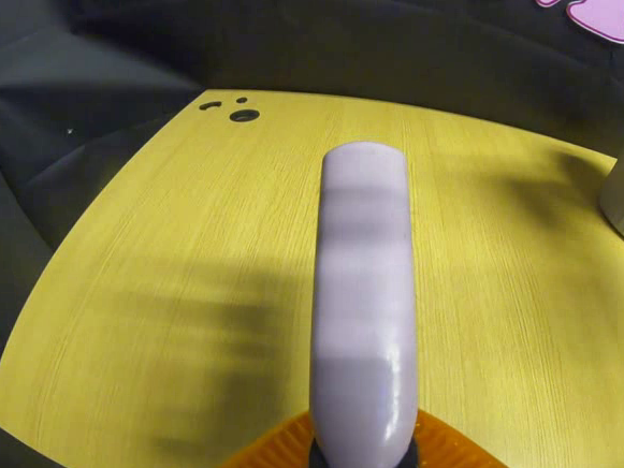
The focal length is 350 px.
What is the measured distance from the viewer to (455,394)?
235mm

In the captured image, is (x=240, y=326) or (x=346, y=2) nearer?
(x=240, y=326)

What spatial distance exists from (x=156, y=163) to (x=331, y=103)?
33.8 cm

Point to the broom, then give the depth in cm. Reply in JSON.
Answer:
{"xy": [363, 292], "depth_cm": 11.3}

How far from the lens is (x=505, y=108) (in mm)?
551

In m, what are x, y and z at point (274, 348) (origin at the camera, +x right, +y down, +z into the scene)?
(-0.034, 0.108, 0.272)

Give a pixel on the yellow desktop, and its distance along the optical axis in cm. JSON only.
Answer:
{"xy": [532, 324], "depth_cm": 27.8}

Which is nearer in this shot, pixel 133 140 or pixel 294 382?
pixel 294 382

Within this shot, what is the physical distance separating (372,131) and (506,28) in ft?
1.048

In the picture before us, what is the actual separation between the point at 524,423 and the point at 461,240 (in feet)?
0.761

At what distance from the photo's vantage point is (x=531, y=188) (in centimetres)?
43.8

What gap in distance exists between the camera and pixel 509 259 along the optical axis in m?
0.339

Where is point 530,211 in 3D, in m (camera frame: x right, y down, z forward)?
(0.294, -0.039, 0.399)

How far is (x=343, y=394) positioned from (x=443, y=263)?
270mm

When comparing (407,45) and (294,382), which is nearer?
(294,382)

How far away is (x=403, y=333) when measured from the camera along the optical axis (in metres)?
0.107

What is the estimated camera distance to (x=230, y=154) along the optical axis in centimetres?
48.0

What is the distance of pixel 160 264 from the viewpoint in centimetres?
33.7

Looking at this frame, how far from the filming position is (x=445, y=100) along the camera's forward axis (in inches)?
22.65
